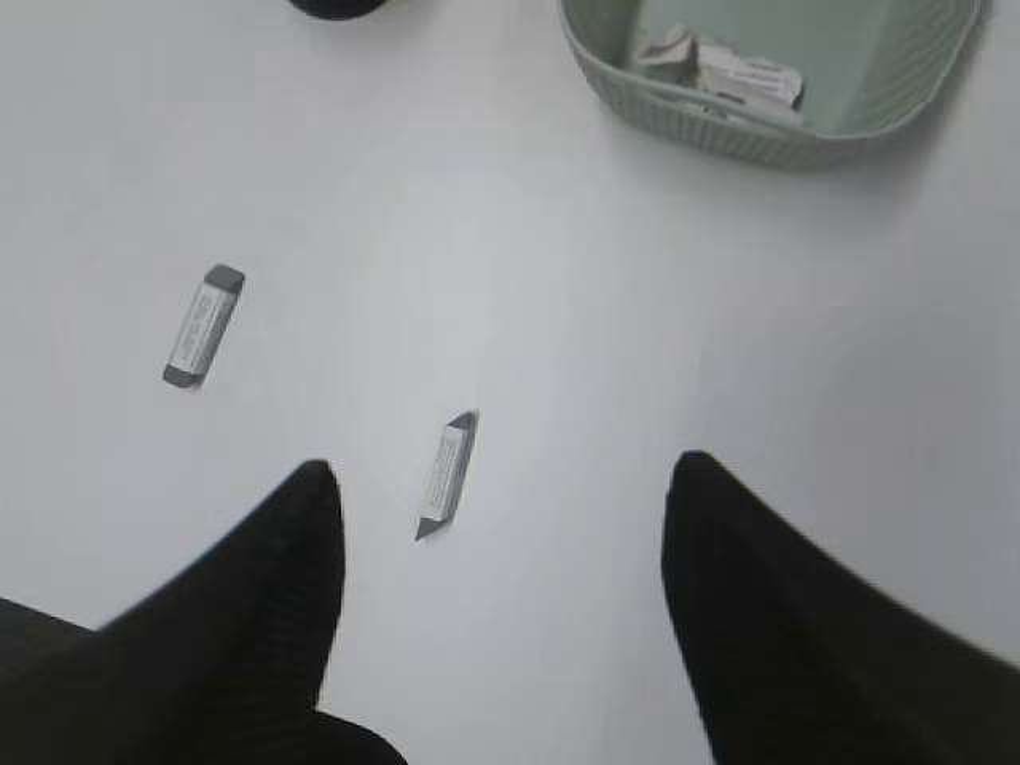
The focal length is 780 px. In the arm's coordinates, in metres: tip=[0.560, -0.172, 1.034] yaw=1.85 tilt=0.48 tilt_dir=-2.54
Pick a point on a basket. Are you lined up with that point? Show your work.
Basket: at (872, 59)
Where the gripper would land: (581, 418)
Error right in the picture ≈ 0.131 m
Error up in the picture ≈ 0.163 m
Picture right, in the arm's axes = (cos(yaw), sin(yaw)) = (cos(1.85), sin(1.85)) = (-0.276, 0.961)
Picture up, in the arm's axes = (-sin(yaw), cos(yaw)) = (-0.961, -0.276)
Move = error right * picture right + error up * picture up = 0.131 * (-0.276, 0.961) + 0.163 * (-0.961, -0.276) = (-0.193, 0.081) m
New position = tip + move = (0.560, -0.172) + (-0.193, 0.081) = (0.367, -0.091) m
Length of the move = sqrt((-0.193)^2 + 0.081^2) = 0.209 m
Lined up (within 0.02 m)? 0.209 >= 0.02, so no
